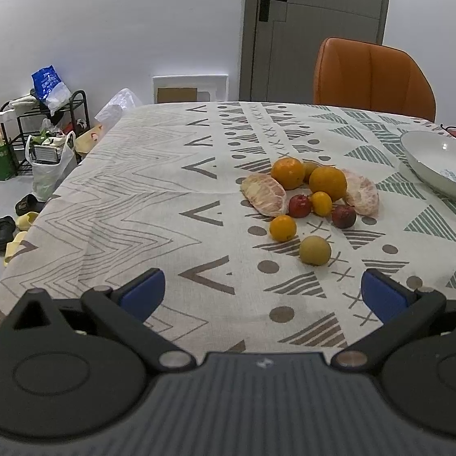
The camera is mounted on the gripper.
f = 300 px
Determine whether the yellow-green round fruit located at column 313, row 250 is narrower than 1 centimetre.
No
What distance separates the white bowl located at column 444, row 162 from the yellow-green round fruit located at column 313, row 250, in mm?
Just about 362 millimetres.
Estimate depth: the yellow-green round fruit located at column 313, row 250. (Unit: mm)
Approximately 253 millimetres.
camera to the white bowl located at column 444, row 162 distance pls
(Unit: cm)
Its depth is about 46.1 centimetres.
